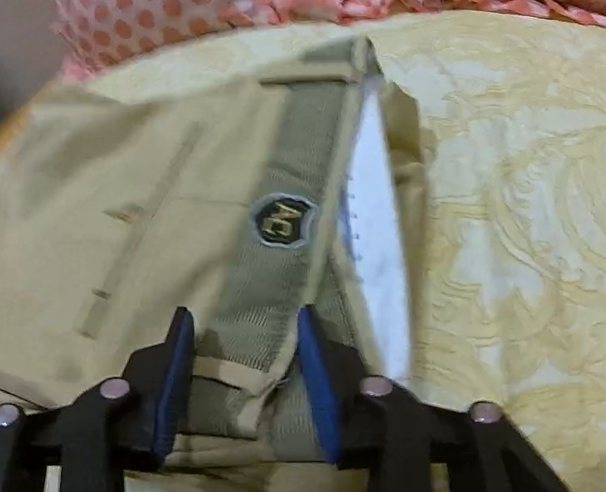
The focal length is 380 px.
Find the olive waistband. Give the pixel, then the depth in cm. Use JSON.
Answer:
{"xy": [296, 208], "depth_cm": 13.0}

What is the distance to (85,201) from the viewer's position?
178 millimetres

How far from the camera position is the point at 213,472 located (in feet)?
0.33

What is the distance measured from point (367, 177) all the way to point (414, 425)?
8.6cm

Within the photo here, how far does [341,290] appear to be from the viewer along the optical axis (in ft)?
0.38

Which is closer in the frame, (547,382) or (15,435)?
(15,435)

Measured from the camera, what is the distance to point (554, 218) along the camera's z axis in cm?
13.5

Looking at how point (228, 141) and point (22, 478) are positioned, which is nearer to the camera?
point (22, 478)

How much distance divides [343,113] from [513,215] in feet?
0.28

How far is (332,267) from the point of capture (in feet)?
0.39

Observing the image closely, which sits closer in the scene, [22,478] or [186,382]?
[22,478]

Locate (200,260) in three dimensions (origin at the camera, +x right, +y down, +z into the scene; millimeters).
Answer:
(-36, 5, 130)

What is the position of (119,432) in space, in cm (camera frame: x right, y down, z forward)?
(-3.5, 3.9, 6.2)

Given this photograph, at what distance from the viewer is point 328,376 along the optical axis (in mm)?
84

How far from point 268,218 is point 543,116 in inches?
6.63

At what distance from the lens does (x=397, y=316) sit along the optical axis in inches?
4.39

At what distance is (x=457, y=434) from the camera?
7.1cm

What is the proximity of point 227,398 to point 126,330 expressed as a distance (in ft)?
0.17
